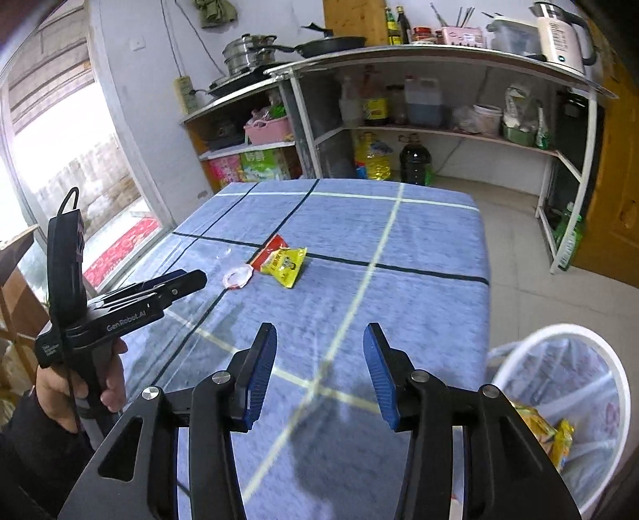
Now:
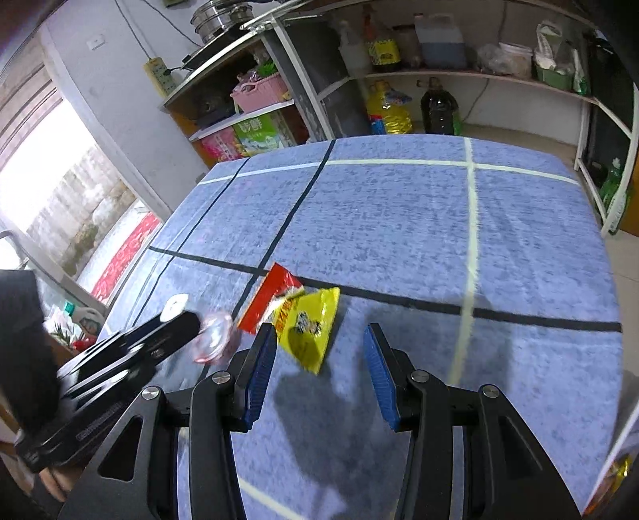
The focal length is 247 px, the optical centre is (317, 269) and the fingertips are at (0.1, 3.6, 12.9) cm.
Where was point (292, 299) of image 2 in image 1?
[283, 250]
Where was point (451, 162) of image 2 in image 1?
[387, 198]
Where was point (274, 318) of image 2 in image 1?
[273, 258]
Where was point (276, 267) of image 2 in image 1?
[276, 238]
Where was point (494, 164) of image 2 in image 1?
[413, 198]
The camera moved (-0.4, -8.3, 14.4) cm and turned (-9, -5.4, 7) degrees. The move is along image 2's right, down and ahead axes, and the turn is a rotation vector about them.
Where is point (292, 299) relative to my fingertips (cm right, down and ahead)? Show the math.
Match in image 1: (283, 250)
Lens distortion: small
Without the rotation = (283, 250) rotated by (9, 5.4, -7) degrees = (301, 214)
Disparity in y = 214 - 299 = -85 px
Pixels from centre = 214 - 269 = -55 px
Depth = (focal length * move down - pixels from centre * move ahead) / disparity = (247 * (-8.3) - (-55) * 14.4) / (-85) = (-2050.1 - (-792)) / (-85) = -1258.1 / (-85) = 14.8 cm
Right of the camera = (x - centre x) * depth / focal length = (292 - 317) * 14.8 / 247 = -1.5 cm
Down from the camera = (y - centre y) * depth / focal length = (299 - 269) * 14.8 / 247 = 1.8 cm
From the fingertips = (right, down, depth) - fingertips = (-1.5, 1.8, 14.8) - (0.1, 3.6, 12.9) = (-1.6, -1.8, 1.9) cm
If I closed now, would that point be between the fingertips? no
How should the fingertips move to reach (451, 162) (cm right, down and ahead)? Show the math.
Match in image 1: (387, 198)
Lens distortion: too large to triangulate
Estimated depth ≈ 20.2 cm
Right of the camera ≈ 13.2 cm
Down from the camera ≈ -10.6 cm
From the fingertips = (right, down, depth) - fingertips = (13.2, -10.6, 20.2) - (0.1, 3.6, 12.9) = (13.1, -14.2, 7.3) cm
If I closed now, would that point be between the fingertips? no
